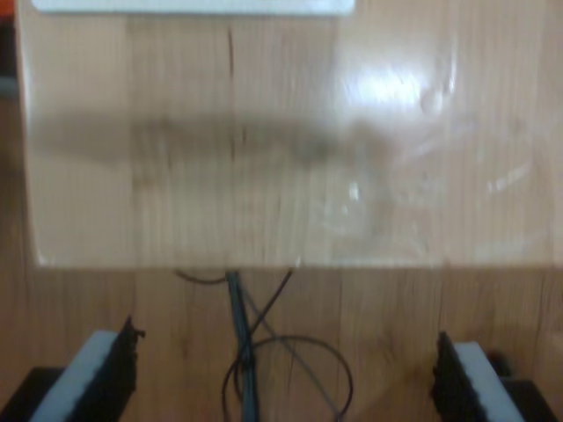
From the lens, the surface at (x=138, y=190) is about 24 cm away.
The range from the camera to the surface at (x=215, y=25) is 23 cm.
The z-distance from the camera to the surface at (x=458, y=142) is 24 cm.
In camera coordinates, the surface at (x=353, y=88) has a depth of 23 cm.
Seen from the camera, the surface at (x=84, y=79) lies at a depth of 23 cm.
From the viewpoint of this photo, the surface at (x=245, y=221) is 24 cm away.
